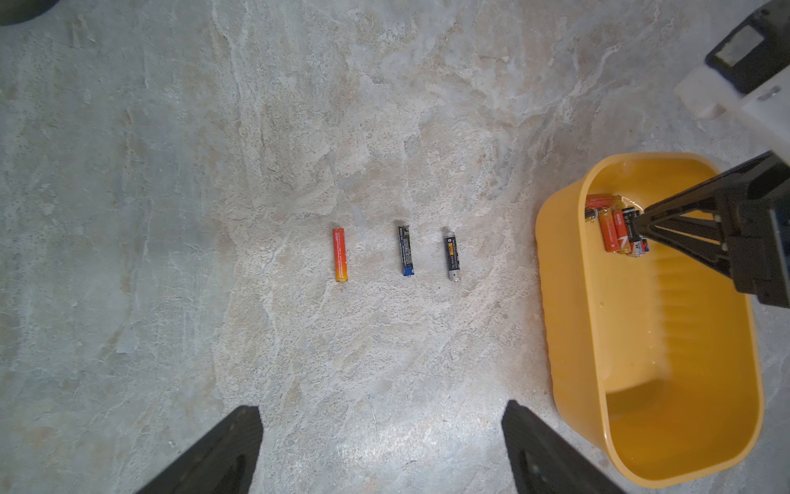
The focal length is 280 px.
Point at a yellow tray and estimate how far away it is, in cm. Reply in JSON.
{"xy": [654, 359], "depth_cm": 29.1}
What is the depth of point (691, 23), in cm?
32.9
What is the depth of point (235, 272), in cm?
22.3
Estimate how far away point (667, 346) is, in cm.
28.4
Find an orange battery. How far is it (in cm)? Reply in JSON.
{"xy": [341, 271], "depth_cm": 22.9}
